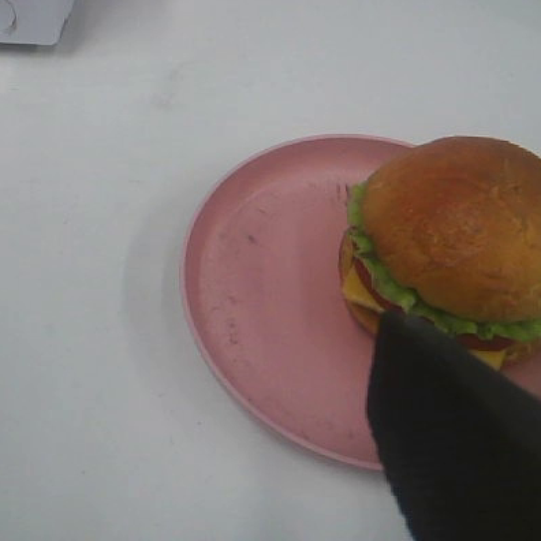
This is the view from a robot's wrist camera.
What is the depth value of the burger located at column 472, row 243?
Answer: 0.296m
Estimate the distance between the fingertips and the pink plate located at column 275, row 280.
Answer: 0.284m
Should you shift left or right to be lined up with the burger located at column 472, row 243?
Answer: right
